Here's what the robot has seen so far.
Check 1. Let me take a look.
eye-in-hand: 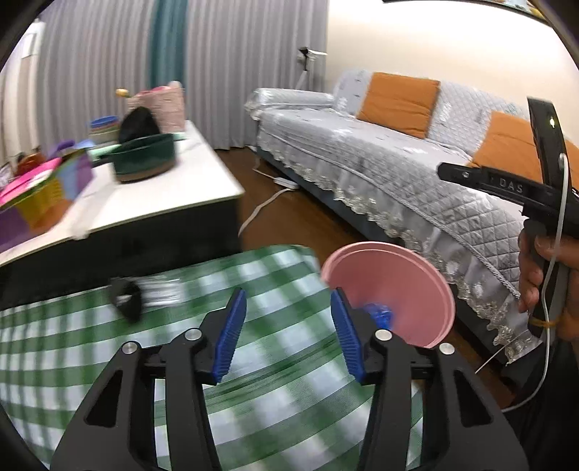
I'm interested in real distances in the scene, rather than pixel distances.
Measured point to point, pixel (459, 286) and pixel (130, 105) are 119.0 centimeters apart.
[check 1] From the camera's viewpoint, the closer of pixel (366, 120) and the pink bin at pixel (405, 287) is the pink bin at pixel (405, 287).
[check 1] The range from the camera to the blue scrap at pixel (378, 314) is 47.5 centimeters.
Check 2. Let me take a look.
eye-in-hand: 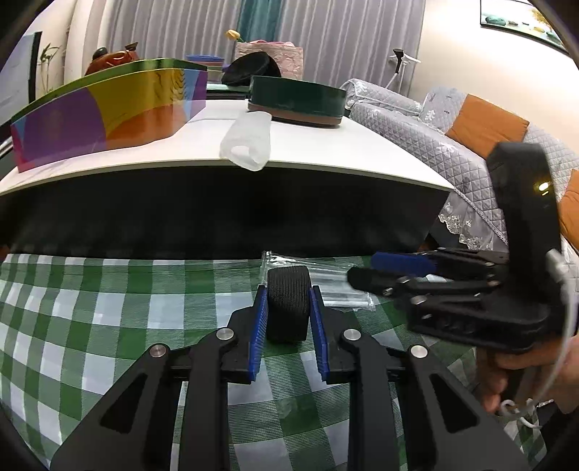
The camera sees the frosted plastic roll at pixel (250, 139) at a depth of 14.8 centimeters.
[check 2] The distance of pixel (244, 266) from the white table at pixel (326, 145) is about 13.7 centimeters.
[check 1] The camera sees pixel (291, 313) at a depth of 25.6 centimeters.
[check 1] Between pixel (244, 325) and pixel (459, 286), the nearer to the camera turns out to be pixel (244, 325).
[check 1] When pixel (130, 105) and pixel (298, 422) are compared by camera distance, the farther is pixel (130, 105).
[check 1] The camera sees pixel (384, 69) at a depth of 123.5 centimeters.
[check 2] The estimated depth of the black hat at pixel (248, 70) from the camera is 43.1 centimeters.
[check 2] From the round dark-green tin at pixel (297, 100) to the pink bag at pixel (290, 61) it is 46.5 centimeters.
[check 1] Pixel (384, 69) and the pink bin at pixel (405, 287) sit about 167.5 centimeters from each other.
